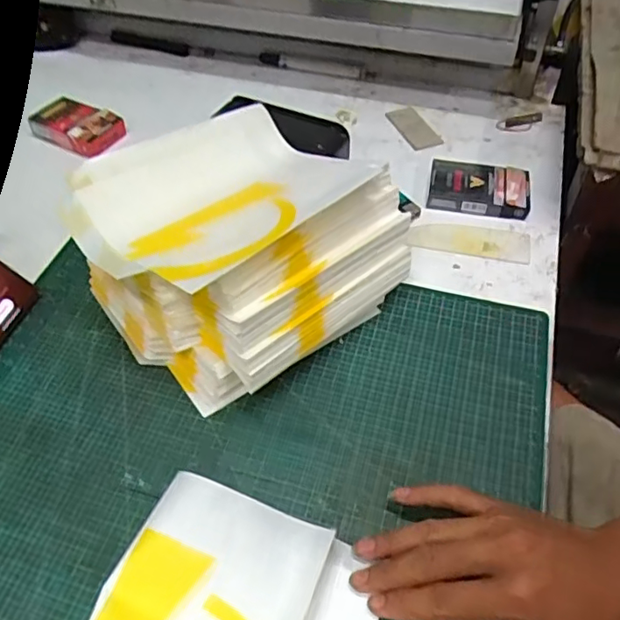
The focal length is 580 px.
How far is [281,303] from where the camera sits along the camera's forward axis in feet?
1.317

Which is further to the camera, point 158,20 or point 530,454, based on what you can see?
point 158,20

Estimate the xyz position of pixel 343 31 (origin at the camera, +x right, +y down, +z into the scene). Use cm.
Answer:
(4.0, -33.1, 68.7)

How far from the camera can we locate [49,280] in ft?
1.728

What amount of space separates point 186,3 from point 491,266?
0.509 meters

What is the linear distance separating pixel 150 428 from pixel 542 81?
69.7 centimetres

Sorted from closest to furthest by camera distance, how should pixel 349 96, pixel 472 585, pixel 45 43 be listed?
pixel 472 585
pixel 349 96
pixel 45 43

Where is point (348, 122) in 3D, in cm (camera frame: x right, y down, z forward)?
(4.7, -23.1, 71.0)

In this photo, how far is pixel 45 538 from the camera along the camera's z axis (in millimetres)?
376

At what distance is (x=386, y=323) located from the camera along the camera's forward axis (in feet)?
1.600

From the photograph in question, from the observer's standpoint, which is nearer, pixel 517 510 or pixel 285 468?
pixel 517 510

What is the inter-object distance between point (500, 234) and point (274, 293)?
27.6cm

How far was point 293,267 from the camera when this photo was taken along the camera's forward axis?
412 mm

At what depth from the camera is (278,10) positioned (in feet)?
2.224

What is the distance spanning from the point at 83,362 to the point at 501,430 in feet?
1.082

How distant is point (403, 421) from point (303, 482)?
0.087 m

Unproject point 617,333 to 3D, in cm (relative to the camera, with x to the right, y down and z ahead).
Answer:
(55.2, 4.2, 103.4)

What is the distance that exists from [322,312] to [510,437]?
16.5cm

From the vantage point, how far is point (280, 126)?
0.560m

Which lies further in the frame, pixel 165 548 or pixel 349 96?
pixel 349 96

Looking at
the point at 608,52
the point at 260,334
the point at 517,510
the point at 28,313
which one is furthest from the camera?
the point at 608,52

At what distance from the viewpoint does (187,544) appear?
13.29 inches

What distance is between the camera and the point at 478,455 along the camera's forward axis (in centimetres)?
40.9
